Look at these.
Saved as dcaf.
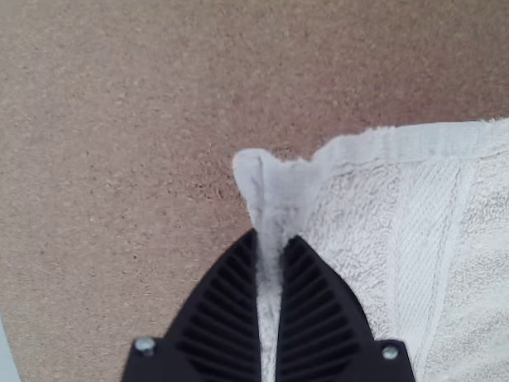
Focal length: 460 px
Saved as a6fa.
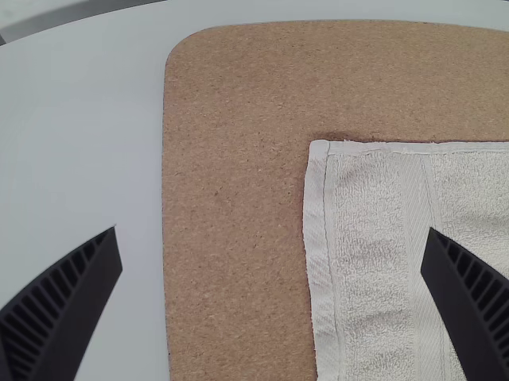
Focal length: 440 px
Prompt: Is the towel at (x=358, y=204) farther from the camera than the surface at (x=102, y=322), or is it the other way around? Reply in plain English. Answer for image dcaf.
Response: The surface at (x=102, y=322) is the farther one.

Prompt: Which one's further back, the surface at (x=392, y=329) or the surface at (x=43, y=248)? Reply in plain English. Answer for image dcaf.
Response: The surface at (x=43, y=248) is the more distant one.

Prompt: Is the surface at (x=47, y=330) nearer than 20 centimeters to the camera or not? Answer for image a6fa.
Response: yes

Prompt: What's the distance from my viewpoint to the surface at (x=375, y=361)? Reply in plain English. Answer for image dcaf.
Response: About 7.7 centimeters from the camera.

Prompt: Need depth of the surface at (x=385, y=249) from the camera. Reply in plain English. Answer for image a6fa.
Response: Somewhere near 26.9 centimeters.

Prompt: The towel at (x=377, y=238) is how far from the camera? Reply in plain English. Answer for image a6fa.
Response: 27.1 centimeters from the camera.

